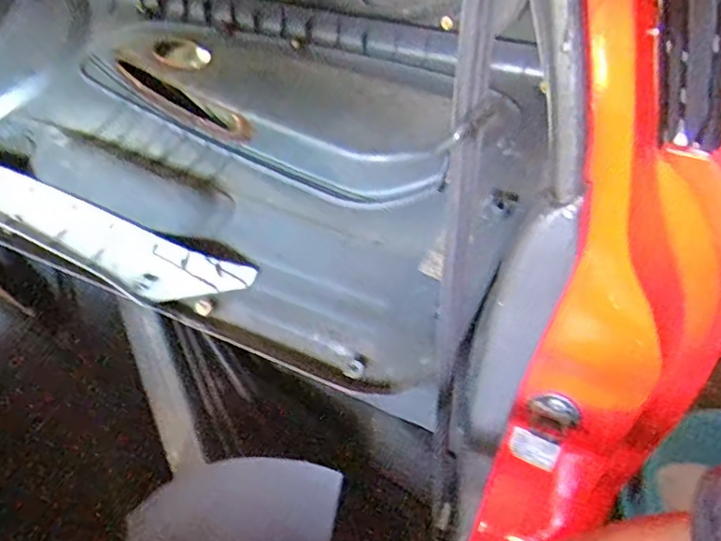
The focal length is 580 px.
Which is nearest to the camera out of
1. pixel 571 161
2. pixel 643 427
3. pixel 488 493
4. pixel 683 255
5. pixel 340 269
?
pixel 571 161

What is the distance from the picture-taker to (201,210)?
903 millimetres

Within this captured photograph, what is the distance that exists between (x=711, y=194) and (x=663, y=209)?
0.030 metres

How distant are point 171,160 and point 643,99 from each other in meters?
0.835

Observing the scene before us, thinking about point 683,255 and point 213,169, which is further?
point 213,169

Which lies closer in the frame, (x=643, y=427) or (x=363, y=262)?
(x=643, y=427)

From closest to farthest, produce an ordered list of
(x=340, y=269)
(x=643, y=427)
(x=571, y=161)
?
1. (x=571, y=161)
2. (x=643, y=427)
3. (x=340, y=269)

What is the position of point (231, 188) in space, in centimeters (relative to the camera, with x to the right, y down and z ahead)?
(-21.0, -13.2, 94.2)

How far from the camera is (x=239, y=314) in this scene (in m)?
0.814

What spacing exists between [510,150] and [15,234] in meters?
0.782

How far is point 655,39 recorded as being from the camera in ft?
1.154

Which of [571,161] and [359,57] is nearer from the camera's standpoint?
[571,161]

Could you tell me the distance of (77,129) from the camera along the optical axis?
3.476 ft

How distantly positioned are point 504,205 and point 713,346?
1.199 feet

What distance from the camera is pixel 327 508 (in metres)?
0.745

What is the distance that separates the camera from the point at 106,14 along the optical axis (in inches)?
47.24

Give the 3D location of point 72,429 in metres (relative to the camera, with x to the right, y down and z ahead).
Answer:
(-0.416, 0.229, 0.815)

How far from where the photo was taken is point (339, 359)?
0.758m

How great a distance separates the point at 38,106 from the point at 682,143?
109.8cm

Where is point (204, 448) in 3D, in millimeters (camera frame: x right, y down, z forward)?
(-217, 246, 788)

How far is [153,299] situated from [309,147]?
333 mm

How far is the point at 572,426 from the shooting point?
56.9 centimetres

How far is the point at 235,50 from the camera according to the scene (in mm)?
1056
